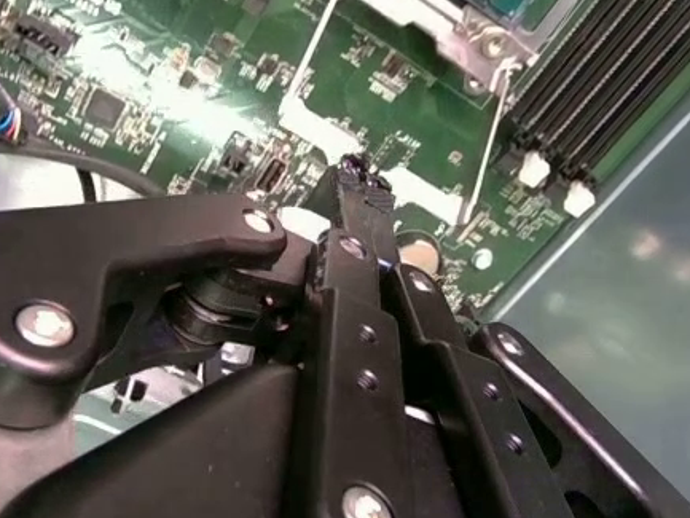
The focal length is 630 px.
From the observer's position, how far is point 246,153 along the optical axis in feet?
0.712

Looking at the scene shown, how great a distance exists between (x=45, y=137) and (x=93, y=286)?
0.515 ft

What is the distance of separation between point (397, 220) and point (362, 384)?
0.153 metres

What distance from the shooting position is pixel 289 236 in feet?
0.423

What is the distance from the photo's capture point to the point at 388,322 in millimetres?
103

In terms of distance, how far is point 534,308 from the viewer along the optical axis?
0.783ft

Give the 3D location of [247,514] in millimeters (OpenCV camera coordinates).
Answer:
(-10, 26, 65)

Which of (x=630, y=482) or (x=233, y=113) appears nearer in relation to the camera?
(x=630, y=482)

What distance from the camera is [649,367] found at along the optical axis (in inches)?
7.26

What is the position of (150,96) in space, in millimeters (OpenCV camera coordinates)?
(-65, -54, 205)

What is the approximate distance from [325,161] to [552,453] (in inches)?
5.40

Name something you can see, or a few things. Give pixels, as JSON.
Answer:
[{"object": "thin wire lever", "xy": [483, 163]}]

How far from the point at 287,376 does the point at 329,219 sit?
6.8 centimetres

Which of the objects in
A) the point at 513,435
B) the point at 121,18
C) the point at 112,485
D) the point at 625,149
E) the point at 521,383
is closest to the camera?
the point at 112,485

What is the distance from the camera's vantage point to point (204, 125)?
212 mm

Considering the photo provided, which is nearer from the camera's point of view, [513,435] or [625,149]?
[513,435]

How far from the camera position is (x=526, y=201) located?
0.772ft

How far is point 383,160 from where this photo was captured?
0.223m
